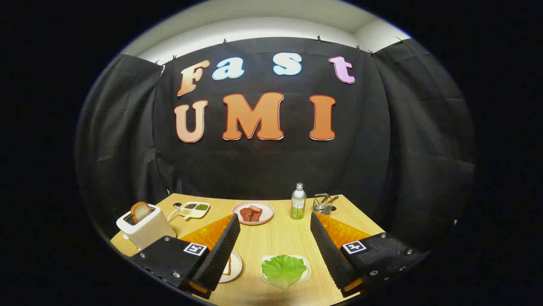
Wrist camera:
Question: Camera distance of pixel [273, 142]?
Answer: 81.0 cm.

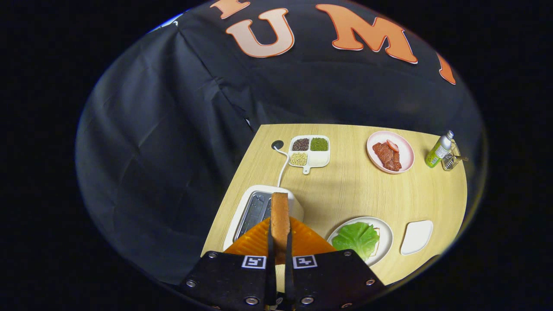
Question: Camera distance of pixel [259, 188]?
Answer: 30.5 cm.

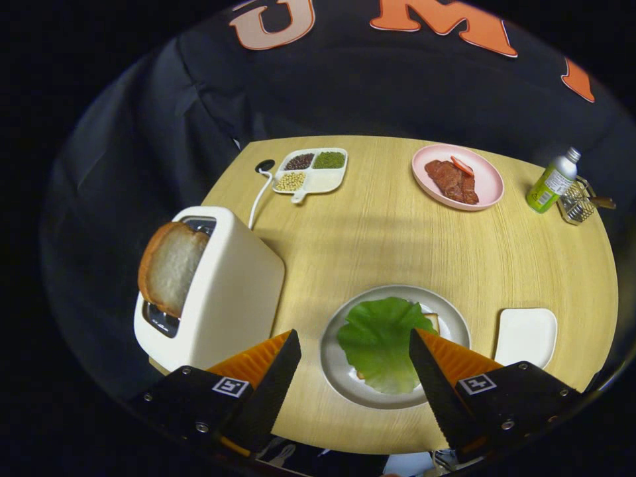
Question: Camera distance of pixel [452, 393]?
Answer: 5.3 cm.

